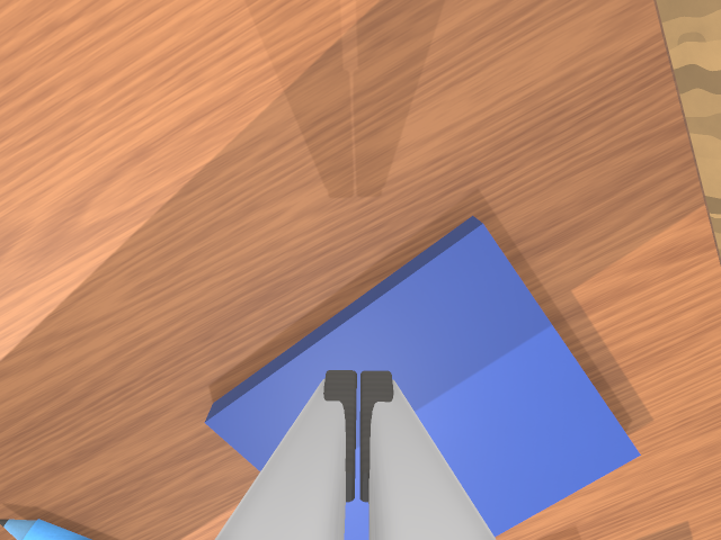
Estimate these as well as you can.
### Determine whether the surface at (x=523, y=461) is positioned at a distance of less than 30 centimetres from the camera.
Yep

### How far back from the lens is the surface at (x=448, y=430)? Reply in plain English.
Around 14.6 centimetres.

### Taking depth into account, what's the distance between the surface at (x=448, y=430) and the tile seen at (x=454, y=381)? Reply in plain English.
My estimate is 1.9 centimetres.

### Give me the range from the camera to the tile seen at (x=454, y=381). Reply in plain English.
The camera is 13.9 centimetres from the tile seen at (x=454, y=381).

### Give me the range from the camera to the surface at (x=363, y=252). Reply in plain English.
That's 13.3 centimetres.

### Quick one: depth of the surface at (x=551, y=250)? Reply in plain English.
Estimated at 13.6 centimetres.

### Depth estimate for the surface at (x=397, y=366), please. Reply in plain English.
I'd estimate 13.6 centimetres.

